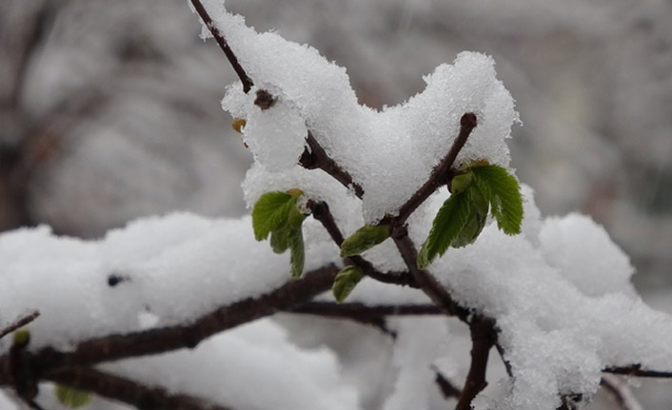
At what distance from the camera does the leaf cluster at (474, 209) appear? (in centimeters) About 21.7 cm.
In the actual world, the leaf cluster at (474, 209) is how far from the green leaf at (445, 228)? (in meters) Estimated: 0.008 m.
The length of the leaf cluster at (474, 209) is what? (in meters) About 0.029 m.
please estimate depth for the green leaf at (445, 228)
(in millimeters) 217 mm.
